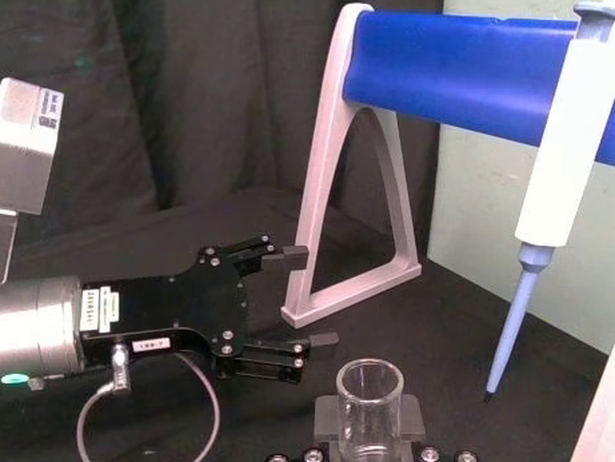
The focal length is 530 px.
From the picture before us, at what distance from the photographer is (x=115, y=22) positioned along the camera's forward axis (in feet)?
2.115

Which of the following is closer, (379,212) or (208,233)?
(208,233)

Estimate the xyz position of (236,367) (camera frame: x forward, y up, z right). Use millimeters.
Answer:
(312, -81, -42)

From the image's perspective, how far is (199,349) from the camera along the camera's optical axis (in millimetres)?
322

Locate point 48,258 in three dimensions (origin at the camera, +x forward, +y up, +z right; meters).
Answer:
(0.652, -0.034, -0.316)

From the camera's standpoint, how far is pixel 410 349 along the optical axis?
46.4cm

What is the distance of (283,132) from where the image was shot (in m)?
0.821

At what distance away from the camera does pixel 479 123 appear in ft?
1.091

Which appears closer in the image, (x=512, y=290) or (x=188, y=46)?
(x=188, y=46)

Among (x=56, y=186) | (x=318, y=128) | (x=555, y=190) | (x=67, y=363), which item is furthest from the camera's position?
(x=56, y=186)

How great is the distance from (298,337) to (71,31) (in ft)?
1.449

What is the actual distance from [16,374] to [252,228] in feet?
1.418

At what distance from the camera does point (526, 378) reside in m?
0.423

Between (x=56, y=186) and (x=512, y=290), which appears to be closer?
(x=56, y=186)

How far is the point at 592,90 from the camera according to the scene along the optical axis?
9.67 inches

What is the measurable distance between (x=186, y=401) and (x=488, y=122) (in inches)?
11.88

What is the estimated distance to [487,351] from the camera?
454 mm

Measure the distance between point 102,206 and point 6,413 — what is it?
0.362 metres

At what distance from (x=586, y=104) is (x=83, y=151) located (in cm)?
60.2

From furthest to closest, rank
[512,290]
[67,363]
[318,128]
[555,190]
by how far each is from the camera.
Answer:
[512,290] > [318,128] > [67,363] > [555,190]

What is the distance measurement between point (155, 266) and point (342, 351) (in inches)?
10.69

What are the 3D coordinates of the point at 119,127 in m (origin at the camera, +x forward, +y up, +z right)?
(0.692, 0.134, -0.243)

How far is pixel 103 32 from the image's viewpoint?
2.096 ft
